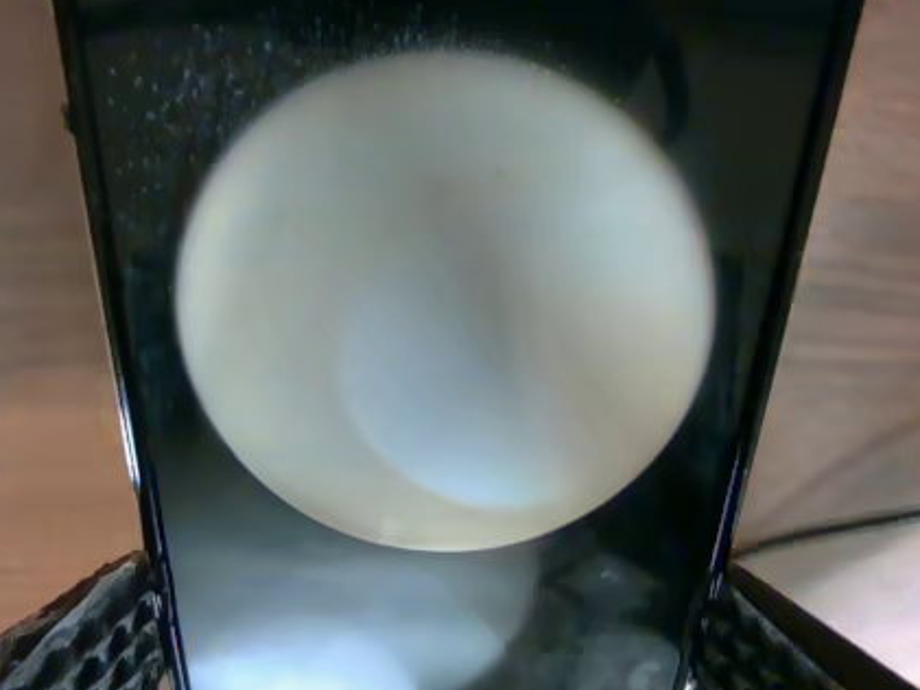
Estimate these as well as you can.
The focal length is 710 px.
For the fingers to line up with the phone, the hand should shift 0.001 metres right.
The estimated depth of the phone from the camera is 0.077 metres.
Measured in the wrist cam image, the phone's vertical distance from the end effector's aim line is 0.038 metres up.
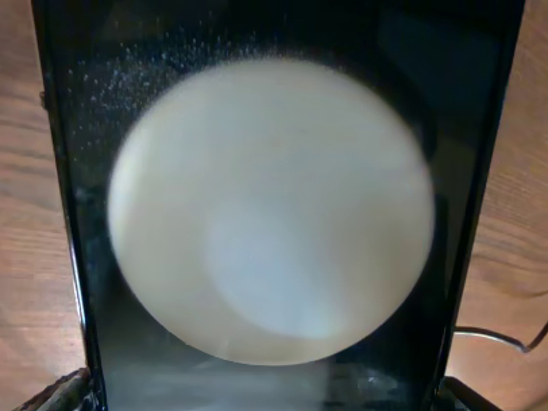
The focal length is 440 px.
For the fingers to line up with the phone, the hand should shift 0.001 metres right.
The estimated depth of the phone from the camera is 0.076 metres.
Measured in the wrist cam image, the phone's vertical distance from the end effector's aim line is 0.043 metres up.
